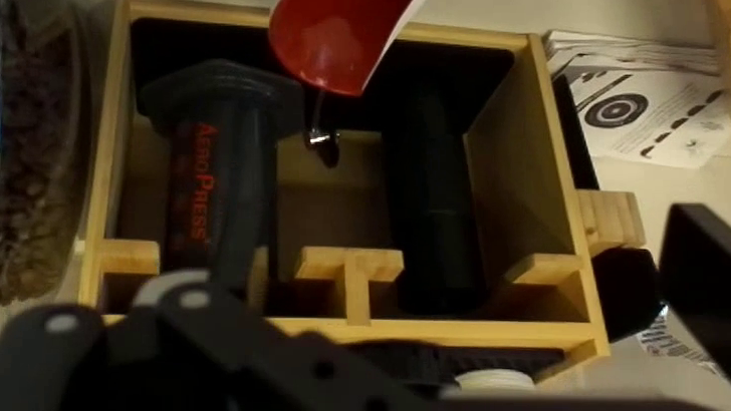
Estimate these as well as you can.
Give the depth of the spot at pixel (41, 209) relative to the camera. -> 338 millimeters.
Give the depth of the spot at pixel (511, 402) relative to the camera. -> 98 millimeters.
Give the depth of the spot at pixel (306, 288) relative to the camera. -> 376 millimeters.
